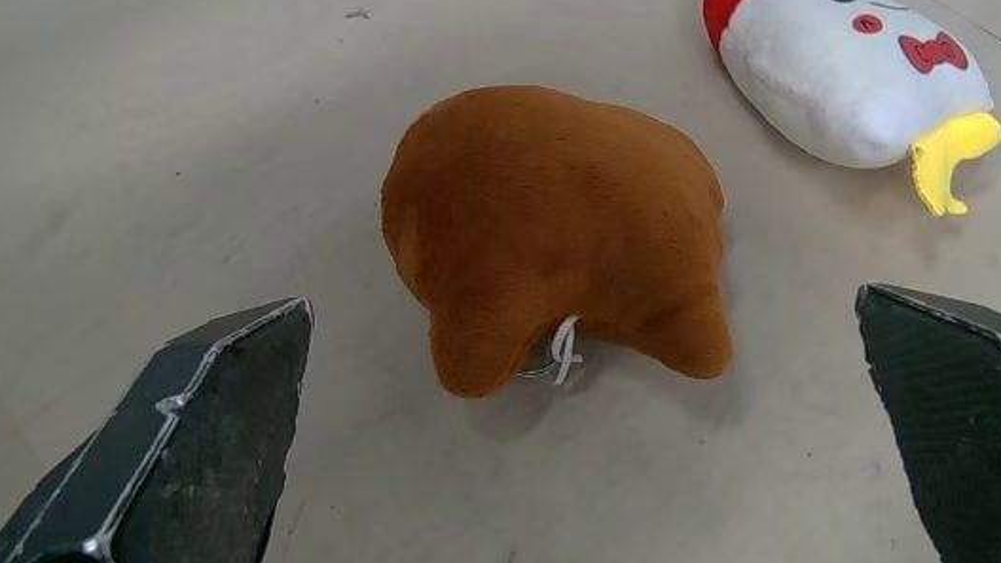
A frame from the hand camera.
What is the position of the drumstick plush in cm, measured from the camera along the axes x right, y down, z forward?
[0.9, 0.0, 18.0]

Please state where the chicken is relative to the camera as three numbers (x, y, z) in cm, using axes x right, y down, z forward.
[10.1, -5.3, 22.6]

